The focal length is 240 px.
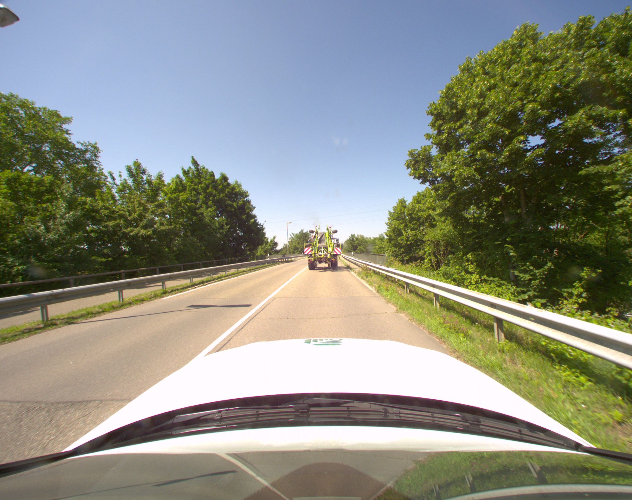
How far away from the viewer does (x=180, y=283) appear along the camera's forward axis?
1191 cm

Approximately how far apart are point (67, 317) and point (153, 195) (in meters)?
15.6

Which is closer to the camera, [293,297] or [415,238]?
[293,297]

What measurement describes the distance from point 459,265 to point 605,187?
7899mm

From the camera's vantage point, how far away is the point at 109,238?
1564 centimetres

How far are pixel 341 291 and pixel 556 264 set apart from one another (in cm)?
713

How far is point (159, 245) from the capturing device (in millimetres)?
18281

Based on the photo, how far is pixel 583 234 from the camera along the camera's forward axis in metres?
13.0

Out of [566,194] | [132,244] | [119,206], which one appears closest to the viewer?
[566,194]

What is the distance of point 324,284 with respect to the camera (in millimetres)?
10173

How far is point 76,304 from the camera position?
27.3ft

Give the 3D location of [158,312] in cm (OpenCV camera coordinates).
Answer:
(-408, 157, 594)

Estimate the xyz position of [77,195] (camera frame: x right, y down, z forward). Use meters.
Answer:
(-11.60, -2.48, 11.29)

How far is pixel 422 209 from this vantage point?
17.3 metres

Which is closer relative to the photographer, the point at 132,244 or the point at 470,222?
the point at 470,222

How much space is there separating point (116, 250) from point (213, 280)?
7094mm

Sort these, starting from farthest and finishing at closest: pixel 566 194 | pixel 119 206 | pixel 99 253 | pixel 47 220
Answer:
pixel 119 206
pixel 99 253
pixel 47 220
pixel 566 194

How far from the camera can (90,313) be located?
18.9 ft

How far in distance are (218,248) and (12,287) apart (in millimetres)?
16931

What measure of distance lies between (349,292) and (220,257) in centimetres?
2071

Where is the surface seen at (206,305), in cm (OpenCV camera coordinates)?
(-316, 156, 655)

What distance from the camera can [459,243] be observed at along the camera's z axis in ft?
44.5

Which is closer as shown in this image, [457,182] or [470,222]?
[457,182]
